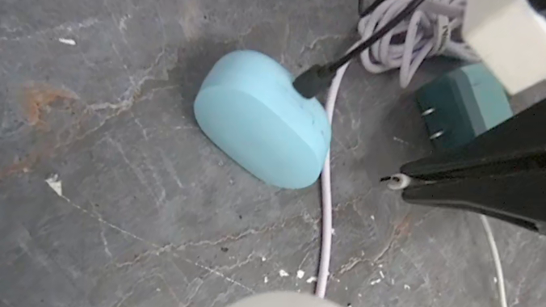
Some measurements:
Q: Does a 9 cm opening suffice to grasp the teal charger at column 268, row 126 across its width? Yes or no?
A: Yes.
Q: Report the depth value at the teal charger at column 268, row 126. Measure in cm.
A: About 21.1 cm.
